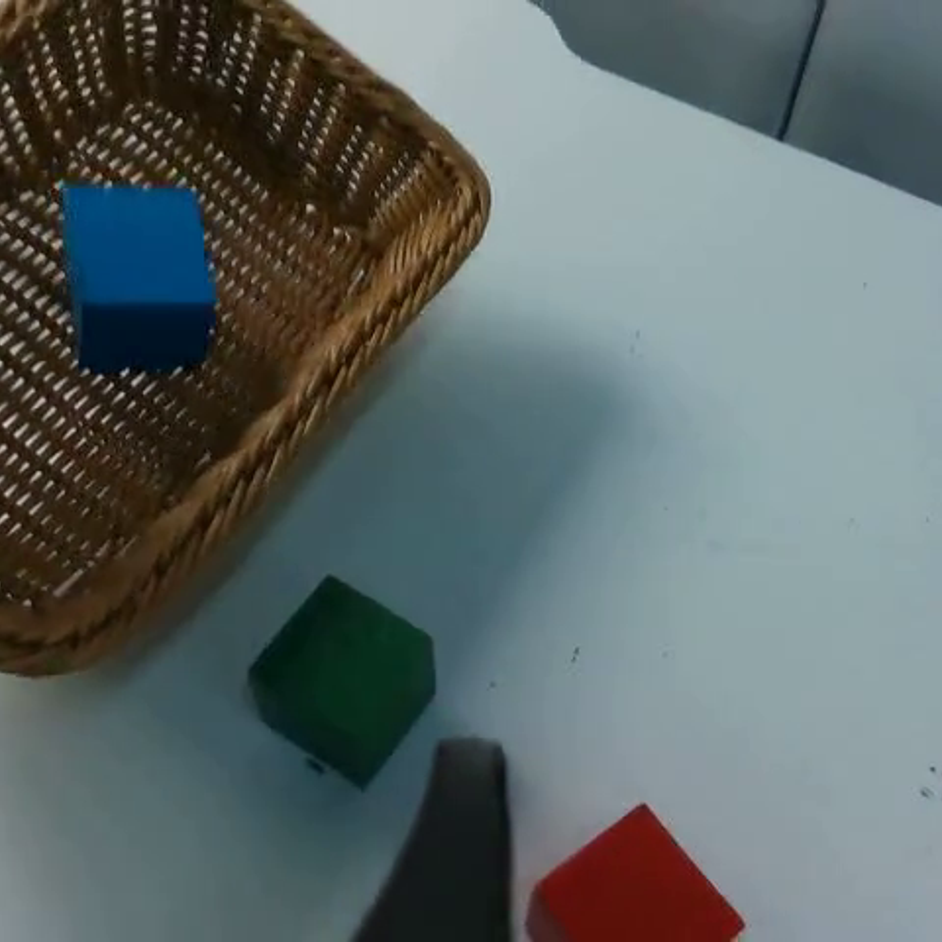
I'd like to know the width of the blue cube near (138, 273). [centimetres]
5.3 cm
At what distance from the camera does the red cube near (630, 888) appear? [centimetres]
38.5 cm
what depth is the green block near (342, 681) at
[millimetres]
425 mm
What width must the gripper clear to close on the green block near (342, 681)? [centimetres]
6.2 cm
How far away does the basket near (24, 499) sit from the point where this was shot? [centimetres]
46.6 cm
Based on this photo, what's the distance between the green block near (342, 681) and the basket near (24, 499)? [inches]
5.8 in
